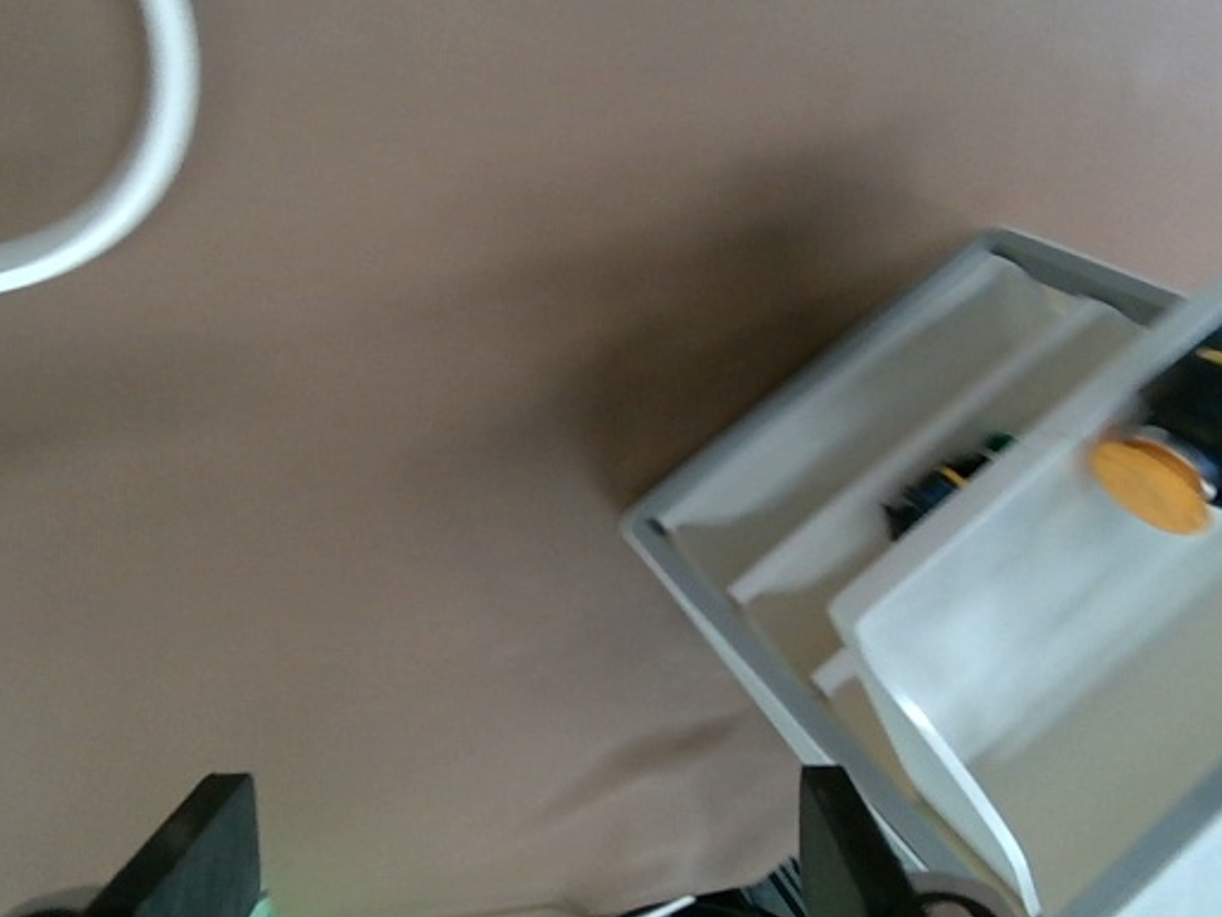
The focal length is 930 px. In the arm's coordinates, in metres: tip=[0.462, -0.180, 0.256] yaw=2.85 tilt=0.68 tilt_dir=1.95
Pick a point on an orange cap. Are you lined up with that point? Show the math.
Orange cap: at (1151, 483)
Where the gripper would land if lowered vertically: (256, 264)
Error right in the picture ~ 0.227 m
Error up in the picture ~ -0.035 m
Picture right, in the arm's axes = (cos(yaw), sin(yaw)) = (cos(2.85), sin(2.85)) = (-0.958, 0.287)
Picture up, in the arm's axes = (-sin(yaw), cos(yaw)) = (-0.287, -0.958)
Move = error right * picture right + error up * picture up = 0.227 * (-0.958, 0.287) + (-0.035) * (-0.287, -0.958) = (-0.207, 0.099) m
Target = tip + move = (0.462, -0.180) + (-0.207, 0.099) = (0.255, -0.081) m
Length of the move = sqrt((-0.207)**2 + 0.099**2) = 0.229 m
Lined up (within 0.02 m)? 0.229 >= 0.02, so no
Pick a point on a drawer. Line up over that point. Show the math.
Drawer: at (872, 574)
Where the gripper would land if lowered vertically: (256, 264)
Error right in the picture ~ 0.153 m
Error up in the picture ~ -0.072 m
Picture right, in the arm's axes = (cos(yaw), sin(yaw)) = (cos(2.85), sin(2.85)) = (-0.958, 0.287)
Picture up, in the arm's axes = (-sin(yaw), cos(yaw)) = (-0.287, -0.958)
Move = error right * picture right + error up * picture up = 0.153 * (-0.958, 0.287) + (-0.072) * (-0.287, -0.958) = (-0.126, 0.113) m
Target = tip + move = (0.462, -0.180) + (-0.126, 0.113) = (0.336, -0.067) m
Length of the move = sqrt((-0.126)**2 + 0.113**2) = 0.169 m
Lined up already (within 0.02 m)? 0.169 >= 0.02, so no
